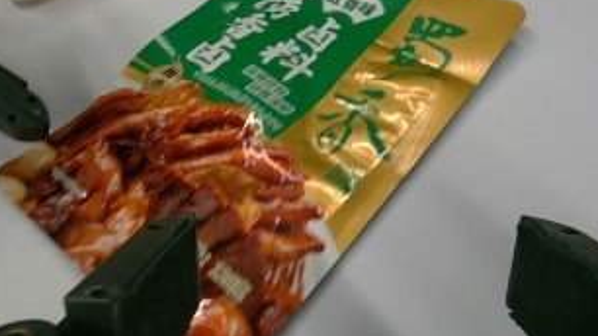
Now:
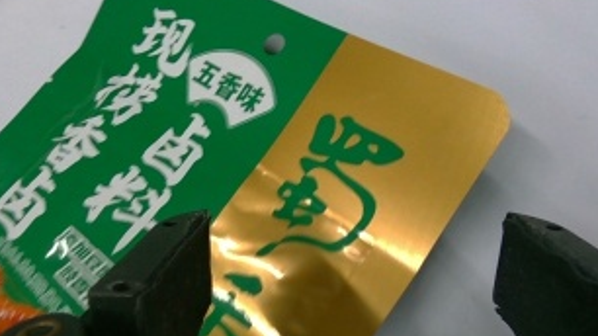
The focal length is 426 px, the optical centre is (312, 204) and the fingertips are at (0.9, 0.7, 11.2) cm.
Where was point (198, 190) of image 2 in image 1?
[335, 54]
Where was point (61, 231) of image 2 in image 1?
[245, 66]
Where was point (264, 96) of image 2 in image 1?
[377, 8]
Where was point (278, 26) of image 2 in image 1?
out of view
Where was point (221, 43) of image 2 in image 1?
out of view
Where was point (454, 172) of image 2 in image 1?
[496, 38]
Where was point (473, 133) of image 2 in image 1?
[506, 21]
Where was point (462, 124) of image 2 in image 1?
[497, 14]
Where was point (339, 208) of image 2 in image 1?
[429, 58]
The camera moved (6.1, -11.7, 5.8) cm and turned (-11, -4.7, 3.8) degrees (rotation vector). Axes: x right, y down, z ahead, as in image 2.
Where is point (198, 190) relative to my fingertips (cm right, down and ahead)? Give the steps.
Same point in image 1: (335, 54)
Lens distortion: small
With the camera's turn undone = (335, 54) rotated by (11, 4.7, -3.8) degrees = (360, -50)
Disparity in y = -50 - 190 = -240 px
Pixels from centre = -50 - 204 = -254 px
Depth = (focal length * move down - pixels from centre * move ahead) / disparity = (426 * (-11.7) - (-254) * 5.8) / (-240) = (-4984.2 - (-1473.2)) / (-240) = -3511 / (-240) = 14.6 cm
Right of the camera = (x - centre x) * depth / focal length = (198 - 312) * 14.6 / 426 = -3.9 cm
Down from the camera = (y - centre y) * depth / focal length = (190 - 204) * 14.6 / 426 = -0.5 cm
Offset = (right, down, depth) - fingertips = (-3.9, -0.5, 14.6) - (0.9, 0.7, 11.2) = (-4.8, -1.2, 3.4) cm
Is that point where the fingertips would close? no
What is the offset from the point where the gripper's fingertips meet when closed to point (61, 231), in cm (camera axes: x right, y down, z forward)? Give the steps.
Same point in image 1: (245, 66)
Lens distortion: small
With the camera's turn undone = (245, 66) rotated by (11, 4.7, -3.8) degrees = (264, -25)
Disparity in y = -25 - 231 = -256 px
Pixels from centre = -25 - 204 = -229 px
Depth = (focal length * move down - pixels from centre * move ahead) / disparity = (426 * (-11.7) - (-229) * 5.8) / (-256) = (-4984.2 - (-1328.2)) / (-256) = -3656 / (-256) = 14.3 cm
Right of the camera = (x - centre x) * depth / focal length = (61 - 312) * 14.3 / 426 = -8.4 cm
Down from the camera = (y - centre y) * depth / focal length = (231 - 204) * 14.3 / 426 = 0.9 cm
Offset = (right, down, depth) - fingertips = (-8.4, 0.9, 14.3) - (0.9, 0.7, 11.2) = (-9.3, 0.2, 3.1) cm
Is that point where the fingertips would close? no
